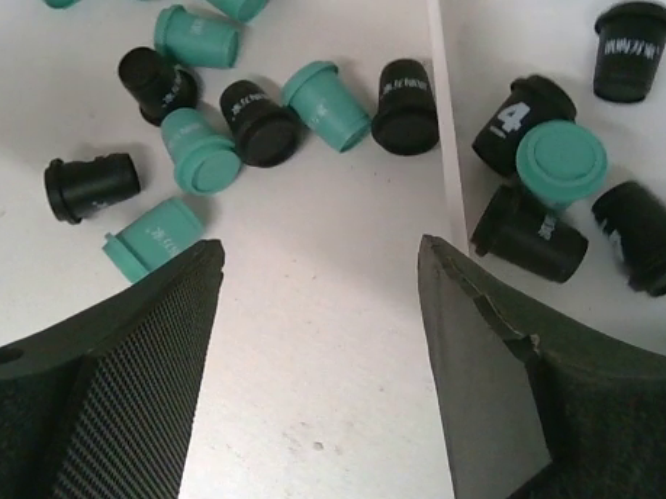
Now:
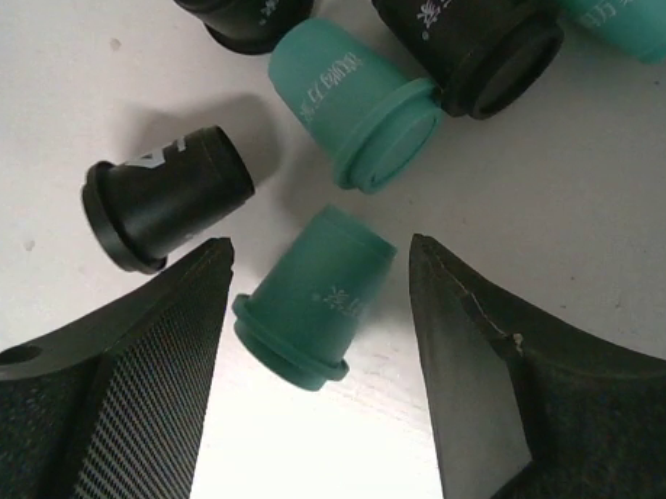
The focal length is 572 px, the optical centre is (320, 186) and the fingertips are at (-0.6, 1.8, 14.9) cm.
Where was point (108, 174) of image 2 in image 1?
[60, 165]
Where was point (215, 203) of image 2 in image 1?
[118, 192]
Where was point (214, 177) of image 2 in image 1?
[120, 177]
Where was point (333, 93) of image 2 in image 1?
[181, 137]
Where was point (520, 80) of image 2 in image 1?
[282, 151]
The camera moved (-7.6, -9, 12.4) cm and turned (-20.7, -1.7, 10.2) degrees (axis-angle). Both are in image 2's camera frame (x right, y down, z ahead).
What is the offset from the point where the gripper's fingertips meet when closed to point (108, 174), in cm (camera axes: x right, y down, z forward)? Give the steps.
Same point in image 1: (60, 165)
Lens distortion: small
Without the rotation = (60, 165) rotated by (20.7, 1.7, -10.2) degrees = (45, -2)
Parallax in y = -2 - 174 = -176 px
Pixels from centre = -2 - 186 = -188 px
Depth = (focal length * move down - pixels from centre * move ahead) / parallax = (572 * (-9) - (-188) * 12.4) / (-176) = (-5148 - (-2331.2)) / (-176) = -2816.8 / (-176) = 16.0 cm
Right of the camera = (x - centre x) * depth / focal length = (108 - 320) * 16.0 / 572 = -5.9 cm
Down from the camera = (y - centre y) * depth / focal length = (174 - 186) * 16.0 / 572 = -0.3 cm
Offset = (right, down, depth) - fingertips = (-5.9, -0.3, 16.0) - (-0.6, 1.8, 14.9) = (-5.3, -2.1, 1.1) cm
Between the fingers? no
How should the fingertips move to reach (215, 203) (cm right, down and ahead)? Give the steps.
Same point in image 1: (118, 192)
Lens distortion: small
Without the rotation = (118, 192) rotated by (20.7, 1.7, -10.2) degrees = (112, 16)
Parallax in y = 16 - 203 = -187 px
Pixels from centre = 16 - 186 = -170 px
Depth = (focal length * move down - pixels from centre * move ahead) / parallax = (572 * (-9) - (-170) * 12.4) / (-187) = (-5148 - (-2108)) / (-187) = -3040 / (-187) = 16.3 cm
Right of the camera = (x - centre x) * depth / focal length = (215 - 320) * 16.3 / 572 = -3.0 cm
Down from the camera = (y - centre y) * depth / focal length = (203 - 186) * 16.3 / 572 = 0.5 cm
Offset = (right, down, depth) - fingertips = (-3.0, 0.5, 16.3) - (-0.6, 1.8, 14.9) = (-2.4, -1.3, 1.4) cm
Between the fingers? no
